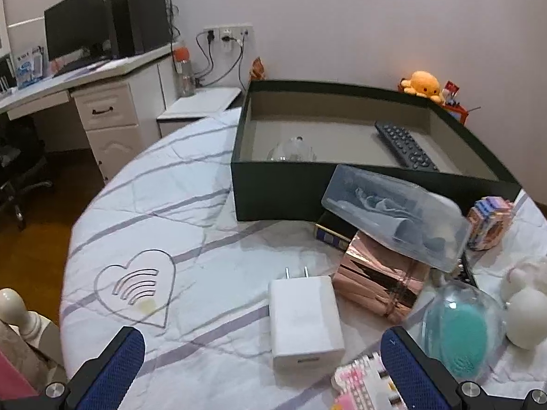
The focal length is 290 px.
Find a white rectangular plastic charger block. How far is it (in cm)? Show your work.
Position in the image: (304, 312)
Edge pixels: (270, 324), (339, 320)
Apparent span = √((339 - 270)² + (324 - 320)²) = 69 px
True span ≈ 3.8 cm
Distance from the camera = focal length · true span / apparent span = 290 · 3.8 / 69 = 16.0 cm
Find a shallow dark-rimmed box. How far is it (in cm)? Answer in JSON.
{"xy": [335, 118], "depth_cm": 37.9}
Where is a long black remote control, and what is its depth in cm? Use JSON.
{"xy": [412, 157], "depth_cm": 27.6}
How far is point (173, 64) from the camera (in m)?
1.134
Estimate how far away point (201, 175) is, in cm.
28.0
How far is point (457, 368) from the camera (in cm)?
12.3
